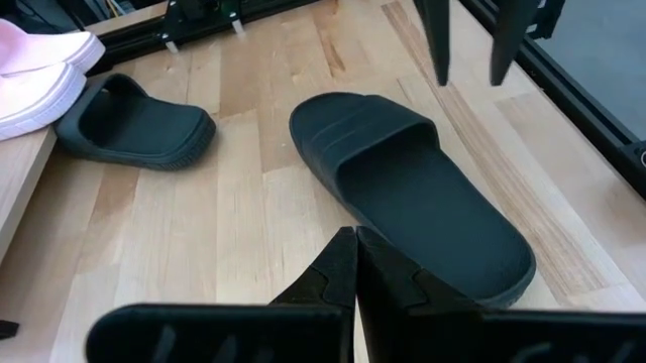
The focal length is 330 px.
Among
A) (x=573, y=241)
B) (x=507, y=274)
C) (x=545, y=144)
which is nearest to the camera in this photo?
(x=507, y=274)

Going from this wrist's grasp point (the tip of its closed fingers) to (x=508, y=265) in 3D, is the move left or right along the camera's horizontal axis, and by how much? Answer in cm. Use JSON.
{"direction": "right", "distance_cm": 10.0}

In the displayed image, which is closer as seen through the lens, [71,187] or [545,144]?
[545,144]

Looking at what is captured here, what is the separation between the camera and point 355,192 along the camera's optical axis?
24.6 cm

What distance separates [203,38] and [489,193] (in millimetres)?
473

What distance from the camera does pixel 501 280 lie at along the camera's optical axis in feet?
0.63

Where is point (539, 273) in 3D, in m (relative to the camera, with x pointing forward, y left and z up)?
(0.214, -0.141, -0.059)

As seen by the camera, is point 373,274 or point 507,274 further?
point 507,274

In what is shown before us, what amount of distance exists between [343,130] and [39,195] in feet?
1.22

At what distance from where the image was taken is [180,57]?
490 mm

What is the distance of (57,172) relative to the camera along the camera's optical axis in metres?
0.39

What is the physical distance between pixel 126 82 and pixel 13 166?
14.4 centimetres

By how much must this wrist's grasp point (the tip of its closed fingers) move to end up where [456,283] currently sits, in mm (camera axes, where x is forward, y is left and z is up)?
(86, -68, -41)

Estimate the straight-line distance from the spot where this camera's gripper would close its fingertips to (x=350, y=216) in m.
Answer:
0.16

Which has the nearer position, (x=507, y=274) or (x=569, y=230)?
(x=507, y=274)

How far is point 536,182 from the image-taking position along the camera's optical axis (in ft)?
0.83

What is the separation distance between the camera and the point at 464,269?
200 millimetres

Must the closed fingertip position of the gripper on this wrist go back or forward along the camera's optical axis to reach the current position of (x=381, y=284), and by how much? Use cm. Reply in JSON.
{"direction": "back", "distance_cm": 3.3}

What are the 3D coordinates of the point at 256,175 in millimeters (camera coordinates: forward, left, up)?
(322, 68, 9)

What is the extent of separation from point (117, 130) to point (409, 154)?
12.69 inches

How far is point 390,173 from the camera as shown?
248 millimetres

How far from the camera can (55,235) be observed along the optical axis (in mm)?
336

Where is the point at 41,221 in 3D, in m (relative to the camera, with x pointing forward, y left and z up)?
(0.351, 0.309, -0.040)

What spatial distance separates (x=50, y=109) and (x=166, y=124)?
12.1 cm

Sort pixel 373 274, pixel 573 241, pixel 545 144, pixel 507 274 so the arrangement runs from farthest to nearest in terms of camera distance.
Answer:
pixel 545 144, pixel 573 241, pixel 507 274, pixel 373 274

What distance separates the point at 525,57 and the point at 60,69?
502mm

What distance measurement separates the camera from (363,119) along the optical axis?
0.25 metres
